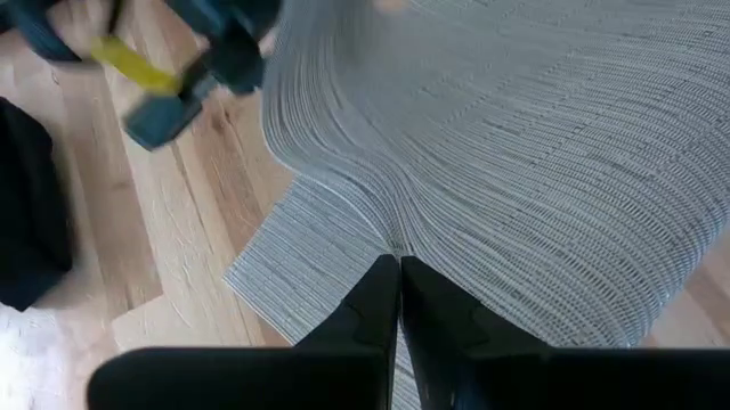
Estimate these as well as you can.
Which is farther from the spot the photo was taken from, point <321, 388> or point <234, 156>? Point <234, 156> is farther.
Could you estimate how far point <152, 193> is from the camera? Looks like 279mm.
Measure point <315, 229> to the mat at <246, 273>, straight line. It comes to 55mm.
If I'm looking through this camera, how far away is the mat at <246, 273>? The camera is 246mm from the mat at <246, 273>.
